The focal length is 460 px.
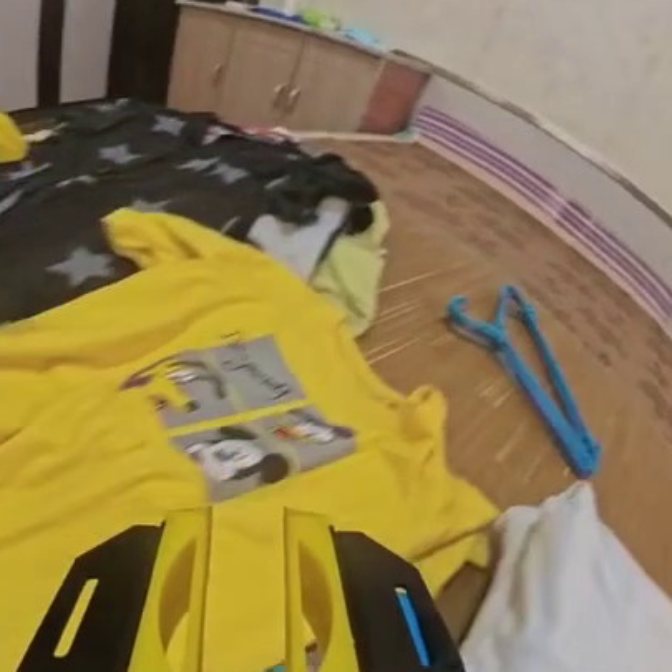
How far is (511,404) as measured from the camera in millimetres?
738

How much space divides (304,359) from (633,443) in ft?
2.47

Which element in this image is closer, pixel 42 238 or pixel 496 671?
pixel 496 671

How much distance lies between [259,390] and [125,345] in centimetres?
14.2

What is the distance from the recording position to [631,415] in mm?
977

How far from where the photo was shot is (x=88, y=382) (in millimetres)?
370

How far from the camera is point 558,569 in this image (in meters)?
0.32

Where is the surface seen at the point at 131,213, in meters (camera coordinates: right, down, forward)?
(-0.242, -0.168, 0.561)

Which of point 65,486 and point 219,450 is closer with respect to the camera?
point 65,486

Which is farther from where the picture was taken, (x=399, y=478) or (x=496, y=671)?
(x=399, y=478)

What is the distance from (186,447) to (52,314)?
18.9cm

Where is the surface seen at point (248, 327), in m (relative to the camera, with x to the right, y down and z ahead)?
(-0.098, -0.011, 0.530)

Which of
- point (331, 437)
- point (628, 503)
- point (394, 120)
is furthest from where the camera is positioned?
point (394, 120)

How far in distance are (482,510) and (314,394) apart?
0.726 ft

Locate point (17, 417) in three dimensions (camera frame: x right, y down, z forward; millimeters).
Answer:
(-250, 48, 310)

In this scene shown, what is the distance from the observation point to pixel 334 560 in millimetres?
90

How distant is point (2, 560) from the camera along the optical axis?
0.742 ft

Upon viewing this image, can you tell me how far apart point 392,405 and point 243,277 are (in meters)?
0.24

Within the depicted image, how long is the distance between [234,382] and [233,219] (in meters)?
0.30

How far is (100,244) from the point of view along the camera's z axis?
540mm

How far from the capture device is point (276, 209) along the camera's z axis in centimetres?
71.3

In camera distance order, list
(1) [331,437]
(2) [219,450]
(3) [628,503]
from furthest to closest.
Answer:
(3) [628,503]
(1) [331,437]
(2) [219,450]

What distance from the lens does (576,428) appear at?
744 millimetres
